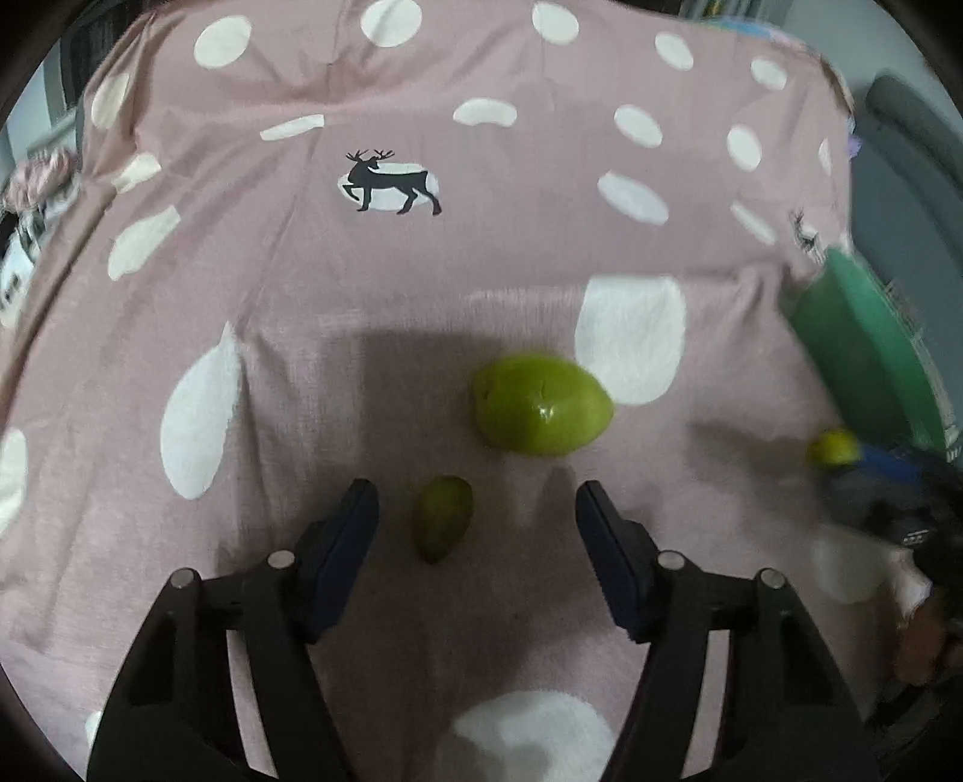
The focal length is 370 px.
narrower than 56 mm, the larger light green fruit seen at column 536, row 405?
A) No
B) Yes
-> B)
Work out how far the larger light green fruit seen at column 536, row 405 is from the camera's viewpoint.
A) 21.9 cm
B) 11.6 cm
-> B)
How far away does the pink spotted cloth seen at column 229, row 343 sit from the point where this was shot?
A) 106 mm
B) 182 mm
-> A)
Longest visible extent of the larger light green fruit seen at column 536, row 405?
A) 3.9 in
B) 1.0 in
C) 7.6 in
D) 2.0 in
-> D)
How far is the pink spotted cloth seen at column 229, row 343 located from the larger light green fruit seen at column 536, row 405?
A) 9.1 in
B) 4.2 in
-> B)
